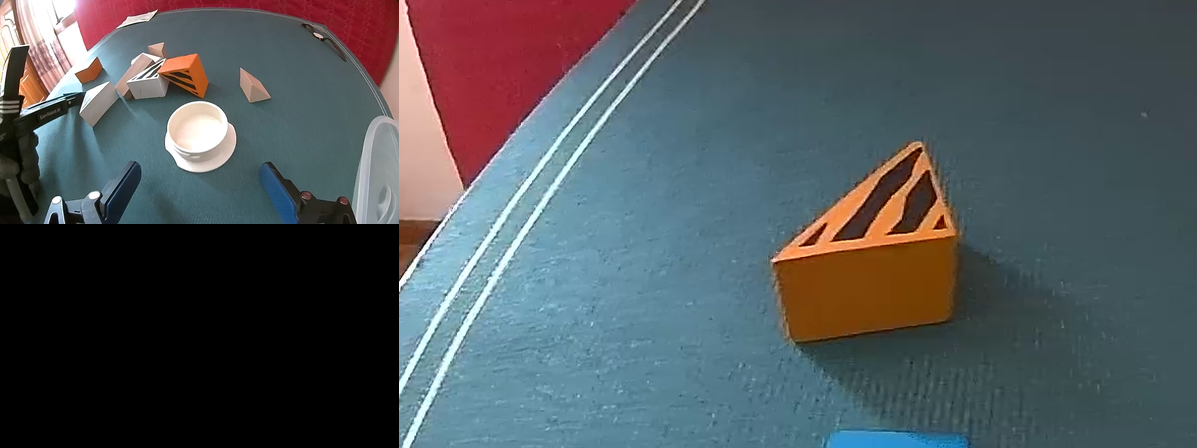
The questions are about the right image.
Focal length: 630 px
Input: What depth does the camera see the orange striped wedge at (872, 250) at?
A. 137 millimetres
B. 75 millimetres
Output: A. 137 millimetres
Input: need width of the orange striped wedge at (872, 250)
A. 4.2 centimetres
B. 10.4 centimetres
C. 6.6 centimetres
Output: A. 4.2 centimetres
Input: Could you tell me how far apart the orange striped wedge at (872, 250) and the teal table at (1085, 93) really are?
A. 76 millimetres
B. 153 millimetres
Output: B. 153 millimetres
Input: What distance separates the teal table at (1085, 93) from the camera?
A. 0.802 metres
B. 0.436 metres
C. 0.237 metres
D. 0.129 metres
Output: C. 0.237 metres
